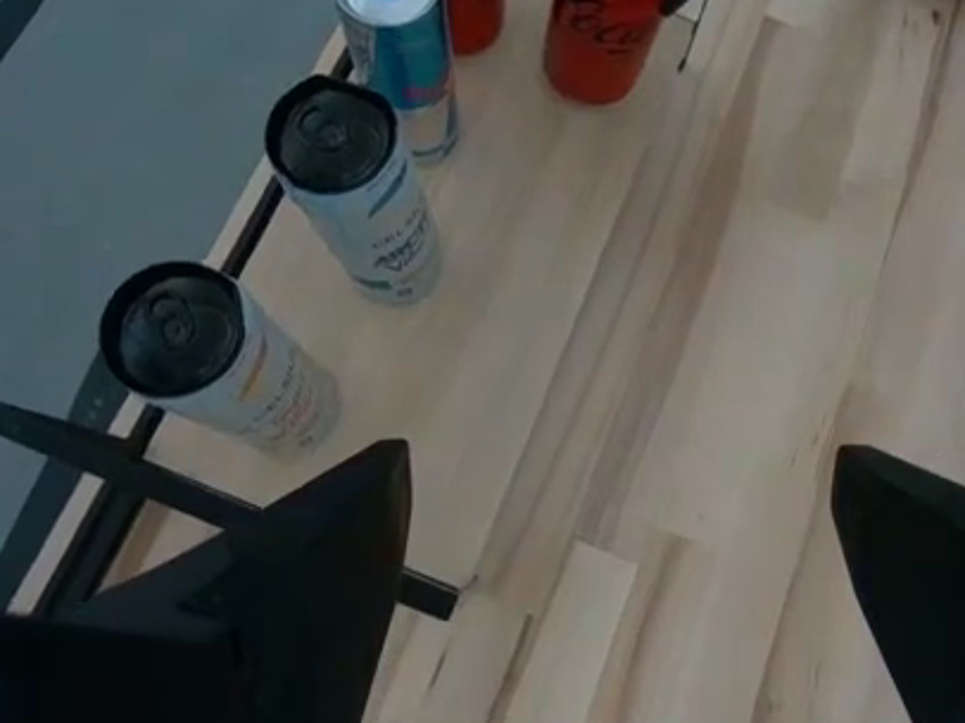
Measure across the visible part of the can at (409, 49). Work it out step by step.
Physical span ≈ 5.0 cm
Edges: (352, 55), (451, 45)
Apparent span = √((451 - 352)² + (55 - 45)²) = 100 px
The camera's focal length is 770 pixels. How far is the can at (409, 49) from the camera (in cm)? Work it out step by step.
Depth = focal length × physical span / apparent span = 770 × 5.0 / 100 = 38.5 cm
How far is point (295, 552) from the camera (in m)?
0.069
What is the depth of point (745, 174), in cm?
55.6
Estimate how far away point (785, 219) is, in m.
0.549
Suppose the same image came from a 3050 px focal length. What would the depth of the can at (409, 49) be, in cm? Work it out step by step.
Depth = focal length × physical span / apparent span = 3050 × 5.0 / 100 = 152.5 cm
